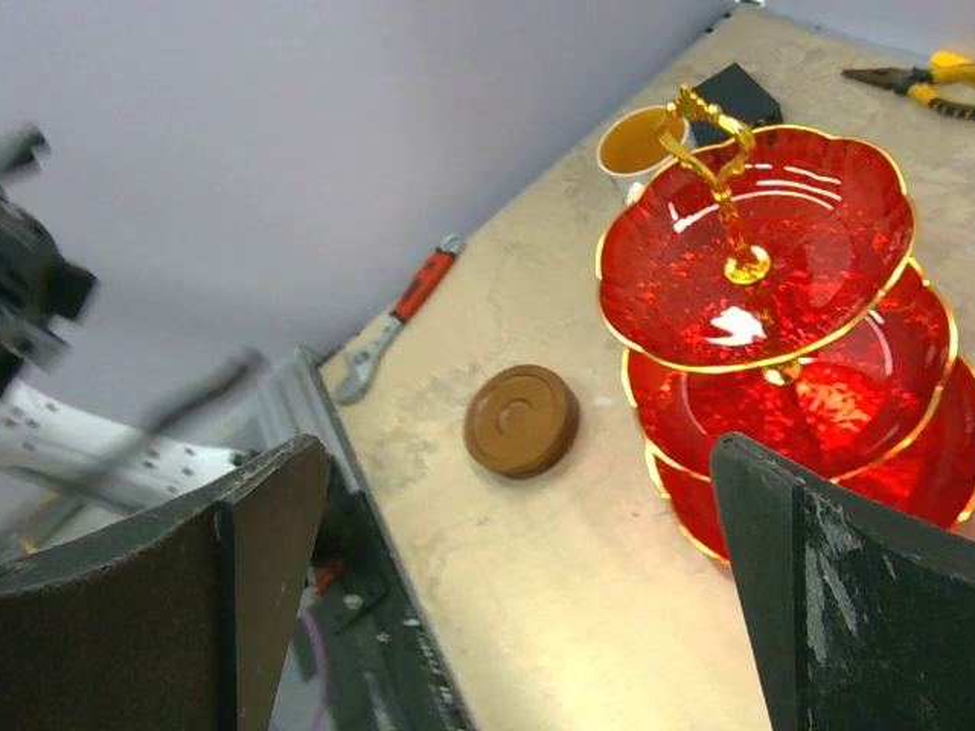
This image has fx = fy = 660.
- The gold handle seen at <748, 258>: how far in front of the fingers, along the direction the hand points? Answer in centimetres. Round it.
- about 18cm
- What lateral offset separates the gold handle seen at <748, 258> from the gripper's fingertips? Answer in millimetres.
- right 117mm
